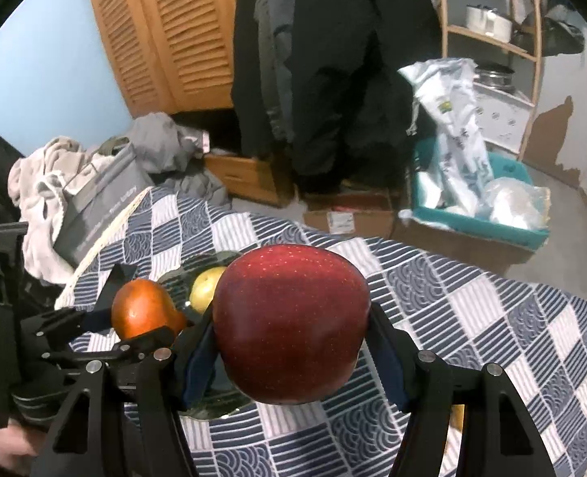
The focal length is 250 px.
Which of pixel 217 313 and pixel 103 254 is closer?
pixel 217 313

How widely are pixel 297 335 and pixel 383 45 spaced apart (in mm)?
556

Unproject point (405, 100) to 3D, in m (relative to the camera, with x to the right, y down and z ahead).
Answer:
(0.238, -0.296, 0.439)

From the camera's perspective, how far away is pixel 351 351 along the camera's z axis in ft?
0.294

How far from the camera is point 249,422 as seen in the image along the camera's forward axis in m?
0.237

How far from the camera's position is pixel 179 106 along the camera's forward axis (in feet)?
2.545

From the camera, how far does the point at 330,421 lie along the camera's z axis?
0.218 metres

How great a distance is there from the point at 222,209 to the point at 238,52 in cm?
40.8

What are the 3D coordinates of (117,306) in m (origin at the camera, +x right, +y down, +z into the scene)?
(-0.142, 0.054, 0.160)

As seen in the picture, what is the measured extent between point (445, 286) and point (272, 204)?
76.4 cm

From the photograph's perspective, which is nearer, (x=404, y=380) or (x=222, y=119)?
(x=404, y=380)

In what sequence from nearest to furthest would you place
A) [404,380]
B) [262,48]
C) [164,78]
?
1. [404,380]
2. [262,48]
3. [164,78]

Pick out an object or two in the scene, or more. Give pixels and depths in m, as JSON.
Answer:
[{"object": "big red apple", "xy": [291, 327], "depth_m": 0.079}]

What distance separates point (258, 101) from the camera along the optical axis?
1.823ft

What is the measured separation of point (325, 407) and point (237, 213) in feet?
1.127

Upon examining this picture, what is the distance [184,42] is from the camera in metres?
0.551

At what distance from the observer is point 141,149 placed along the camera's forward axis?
27.10 inches

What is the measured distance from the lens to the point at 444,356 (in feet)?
0.839
